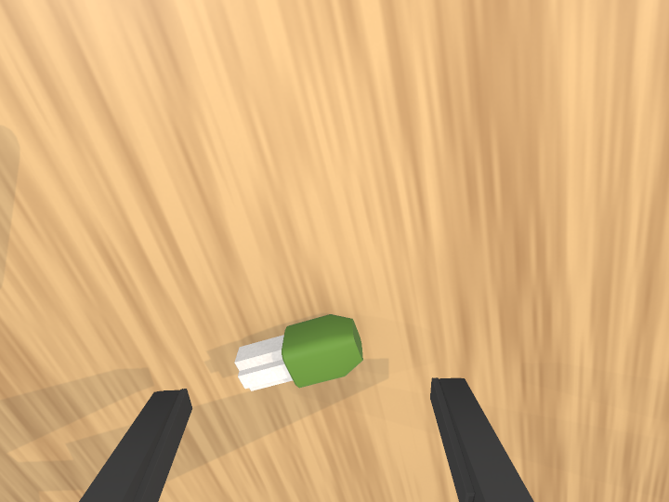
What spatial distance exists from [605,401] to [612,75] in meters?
0.104

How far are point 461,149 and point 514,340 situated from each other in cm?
6.3

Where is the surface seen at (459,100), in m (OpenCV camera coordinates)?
(0.029, -0.035, 0.096)

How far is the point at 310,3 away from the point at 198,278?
7.5 cm

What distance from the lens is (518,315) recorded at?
123 millimetres

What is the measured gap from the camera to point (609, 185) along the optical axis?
105mm

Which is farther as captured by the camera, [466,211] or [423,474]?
[423,474]

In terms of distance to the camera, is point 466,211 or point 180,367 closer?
point 466,211

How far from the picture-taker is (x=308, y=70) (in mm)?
93

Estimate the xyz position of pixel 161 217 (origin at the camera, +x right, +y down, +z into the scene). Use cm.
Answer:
(-4.6, -0.9, 10.9)

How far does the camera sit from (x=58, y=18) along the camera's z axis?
8.8 centimetres

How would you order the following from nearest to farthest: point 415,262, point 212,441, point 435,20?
point 435,20 < point 415,262 < point 212,441

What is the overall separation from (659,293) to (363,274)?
0.281 ft

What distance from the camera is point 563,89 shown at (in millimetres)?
95

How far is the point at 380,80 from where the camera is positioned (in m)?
0.094

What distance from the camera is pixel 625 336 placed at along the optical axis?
0.126 meters

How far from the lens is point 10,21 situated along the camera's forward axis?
8.9 centimetres

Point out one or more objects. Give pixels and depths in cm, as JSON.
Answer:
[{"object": "plug", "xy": [302, 354], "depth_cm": 11.1}]
